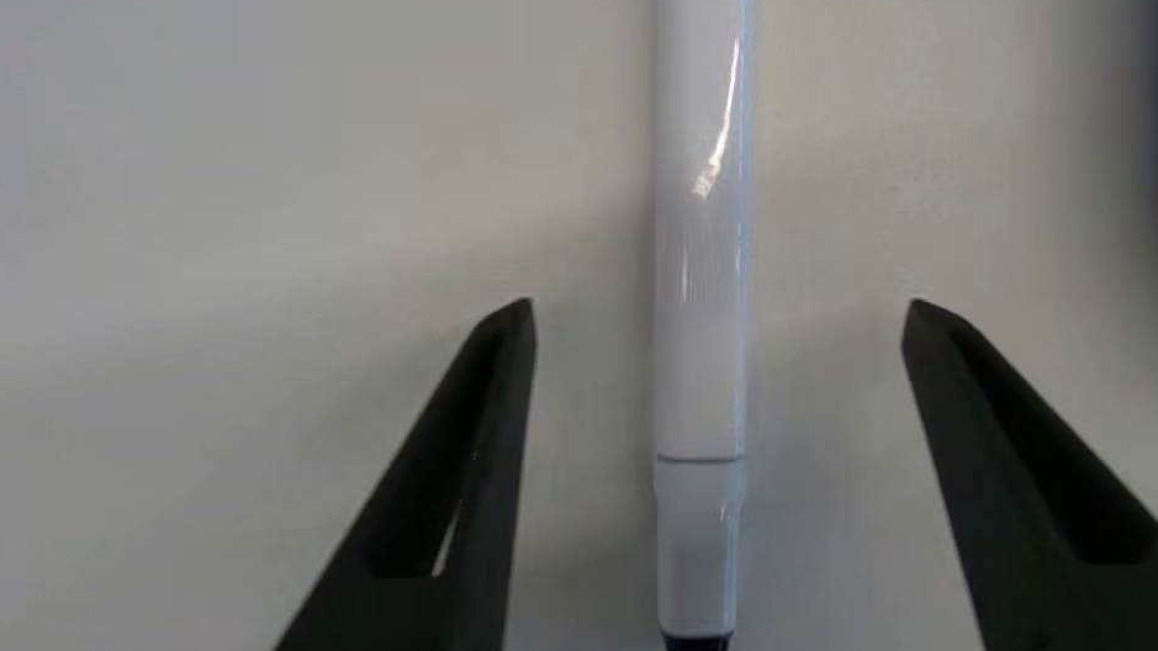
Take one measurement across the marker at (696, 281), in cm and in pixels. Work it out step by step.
True size: about 1.7 cm
Opposite edges: (654, 281), (748, 283)
Apparent size = sqrt((748 - 654)^2 + (283 - 281)^2) = 94 px
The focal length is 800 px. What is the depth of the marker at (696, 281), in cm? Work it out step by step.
Depth = focal length * true size / apparent size = 800 * 1.7 / 94 = 14.5 cm
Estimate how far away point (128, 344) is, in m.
0.149
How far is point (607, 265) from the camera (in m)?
0.154
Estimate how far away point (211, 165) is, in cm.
14.7
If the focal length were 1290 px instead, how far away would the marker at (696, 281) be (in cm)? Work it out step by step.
Depth = focal length * true size / apparent size = 1290 * 1.7 / 94 = 23.3 cm
